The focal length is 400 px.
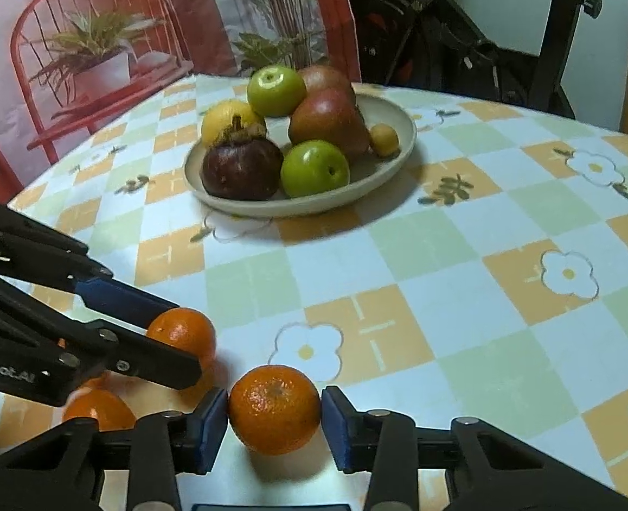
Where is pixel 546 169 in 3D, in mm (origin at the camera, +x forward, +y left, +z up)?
(283, -188, 73)

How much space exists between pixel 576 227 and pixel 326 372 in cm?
19.3

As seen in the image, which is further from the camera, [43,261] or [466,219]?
[466,219]

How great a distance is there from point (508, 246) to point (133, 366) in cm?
21.6

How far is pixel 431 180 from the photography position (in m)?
0.29

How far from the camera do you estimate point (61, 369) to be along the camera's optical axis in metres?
0.11

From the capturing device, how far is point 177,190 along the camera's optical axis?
34.7 cm

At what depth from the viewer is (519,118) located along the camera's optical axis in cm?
35.1

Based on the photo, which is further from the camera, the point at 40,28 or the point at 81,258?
the point at 40,28

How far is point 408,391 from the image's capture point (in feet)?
0.58

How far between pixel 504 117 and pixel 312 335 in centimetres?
30.3

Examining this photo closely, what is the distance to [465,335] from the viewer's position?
19.2cm

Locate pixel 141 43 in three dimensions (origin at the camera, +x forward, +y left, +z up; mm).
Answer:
(816, 396, 524)

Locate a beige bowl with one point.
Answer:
[399, 156]

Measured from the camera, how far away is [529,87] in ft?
2.71

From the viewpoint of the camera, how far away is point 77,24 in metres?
0.70

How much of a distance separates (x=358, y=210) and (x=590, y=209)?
0.570 feet

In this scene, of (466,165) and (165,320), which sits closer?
(165,320)
